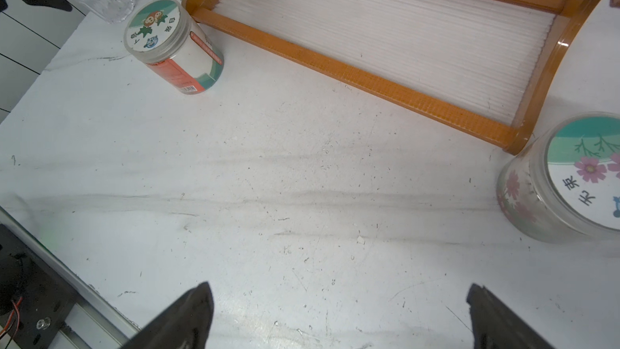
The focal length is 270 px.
Do you have the flower-lid jar in sight? Return a boolean.
Answer: True
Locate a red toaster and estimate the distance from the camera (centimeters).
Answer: Red toaster not found.
